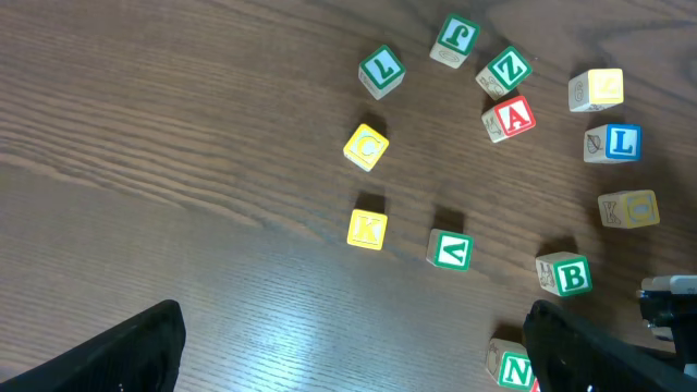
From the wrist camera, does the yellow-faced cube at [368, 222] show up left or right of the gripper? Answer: Right.
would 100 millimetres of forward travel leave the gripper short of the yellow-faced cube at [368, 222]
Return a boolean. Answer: True
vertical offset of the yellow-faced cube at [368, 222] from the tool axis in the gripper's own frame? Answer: 81 millimetres down.
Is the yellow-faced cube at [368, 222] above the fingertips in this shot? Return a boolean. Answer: True.
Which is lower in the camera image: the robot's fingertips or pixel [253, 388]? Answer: Pixel [253, 388].
